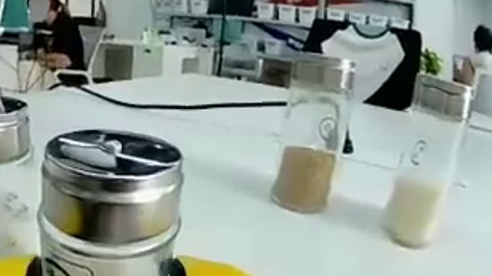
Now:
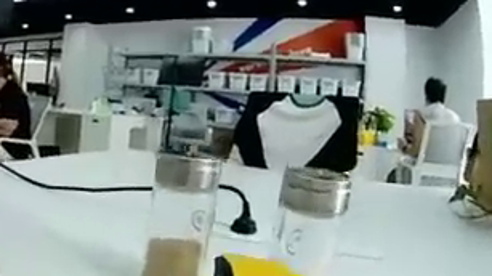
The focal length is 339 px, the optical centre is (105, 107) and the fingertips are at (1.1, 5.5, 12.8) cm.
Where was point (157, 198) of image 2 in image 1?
[288, 103]
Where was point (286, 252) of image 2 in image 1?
[409, 163]
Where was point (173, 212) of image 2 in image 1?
[300, 120]
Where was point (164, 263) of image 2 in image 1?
[297, 174]
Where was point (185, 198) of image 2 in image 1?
[311, 104]
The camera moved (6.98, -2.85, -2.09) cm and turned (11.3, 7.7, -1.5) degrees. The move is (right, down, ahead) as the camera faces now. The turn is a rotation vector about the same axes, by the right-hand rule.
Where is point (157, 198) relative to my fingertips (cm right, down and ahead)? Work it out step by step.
In image 1: (288, 103)
Lens distortion: too large to triangulate
Depth ≈ 25.8 cm
Right of the camera ≈ 4.1 cm
Down from the camera ≈ 7.1 cm
Offset = (right, down, depth) - fingertips = (4.1, 7.1, 25.8) - (1.1, 5.5, 12.8) = (3.0, 1.6, 13.0) cm
Between the fingers? no
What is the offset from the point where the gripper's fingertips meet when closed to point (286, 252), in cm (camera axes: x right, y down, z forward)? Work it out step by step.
In image 1: (409, 163)
Lens distortion: too large to triangulate
Depth ≈ 19.1 cm
Right of the camera ≈ 12.2 cm
Down from the camera ≈ 9.9 cm
Offset = (right, down, depth) - fingertips = (12.2, 9.9, 19.1) - (1.1, 5.5, 12.8) = (11.1, 4.4, 6.3) cm
Between the fingers? no
